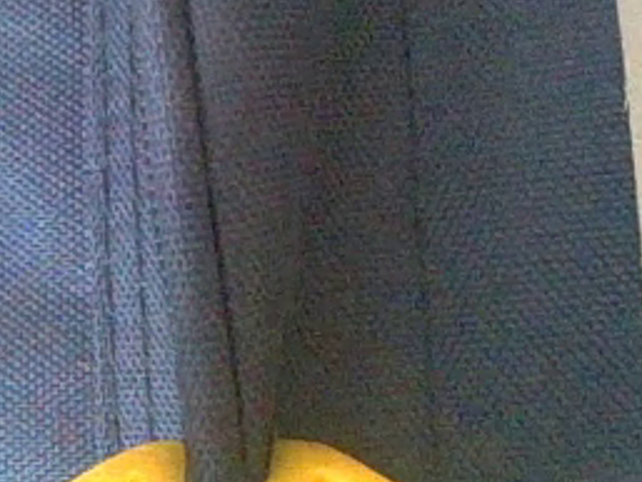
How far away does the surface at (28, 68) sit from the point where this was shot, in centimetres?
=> That's 10.1 centimetres.
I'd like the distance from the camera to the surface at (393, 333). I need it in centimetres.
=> Around 10.2 centimetres.
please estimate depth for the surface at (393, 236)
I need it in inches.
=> Around 4.0 inches.
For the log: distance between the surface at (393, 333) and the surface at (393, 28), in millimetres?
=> ~31 millimetres
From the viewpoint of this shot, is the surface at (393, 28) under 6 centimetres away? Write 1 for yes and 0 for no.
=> 0
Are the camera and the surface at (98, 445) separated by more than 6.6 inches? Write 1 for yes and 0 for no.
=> 0
